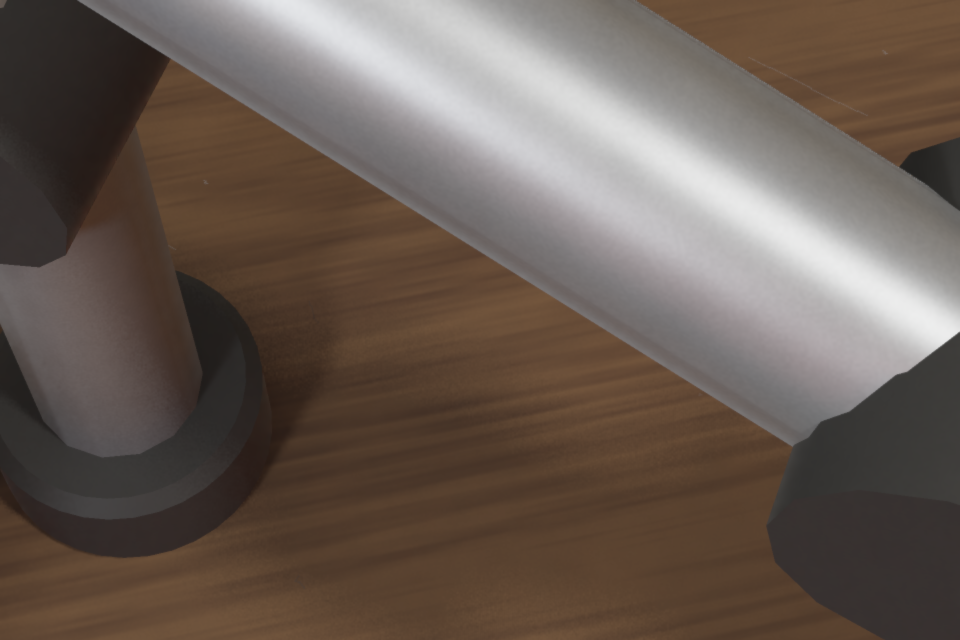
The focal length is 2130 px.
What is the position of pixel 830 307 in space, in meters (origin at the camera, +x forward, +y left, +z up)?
(0.295, -0.049, 0.002)

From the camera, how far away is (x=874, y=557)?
30.5 cm

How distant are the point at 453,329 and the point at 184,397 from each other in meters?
0.092

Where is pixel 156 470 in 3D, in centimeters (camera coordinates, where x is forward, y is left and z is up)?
(54.1, 8.2, -3.8)

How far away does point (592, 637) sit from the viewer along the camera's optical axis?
0.557 m

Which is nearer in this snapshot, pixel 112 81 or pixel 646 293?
pixel 646 293

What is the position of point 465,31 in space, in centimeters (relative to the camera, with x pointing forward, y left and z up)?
(29.2, 0.2, 4.0)

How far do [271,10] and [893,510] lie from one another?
10.9cm

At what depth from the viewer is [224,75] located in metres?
0.304

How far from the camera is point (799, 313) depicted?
0.295m

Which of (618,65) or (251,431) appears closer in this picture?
(618,65)

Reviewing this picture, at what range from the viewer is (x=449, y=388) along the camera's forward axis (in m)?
0.590

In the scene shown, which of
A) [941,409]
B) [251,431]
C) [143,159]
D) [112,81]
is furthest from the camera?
[251,431]

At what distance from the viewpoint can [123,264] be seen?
18.38 inches

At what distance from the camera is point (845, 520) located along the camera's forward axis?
298 mm

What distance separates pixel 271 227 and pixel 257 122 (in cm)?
3.6

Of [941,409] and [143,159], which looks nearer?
[941,409]

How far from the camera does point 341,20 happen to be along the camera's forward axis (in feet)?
0.956

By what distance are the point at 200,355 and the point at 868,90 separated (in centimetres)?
21.9

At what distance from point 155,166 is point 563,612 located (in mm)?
181

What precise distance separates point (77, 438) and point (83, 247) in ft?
0.322

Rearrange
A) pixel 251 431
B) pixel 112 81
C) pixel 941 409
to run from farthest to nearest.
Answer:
pixel 251 431 > pixel 112 81 > pixel 941 409

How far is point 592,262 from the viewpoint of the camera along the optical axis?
0.982ft
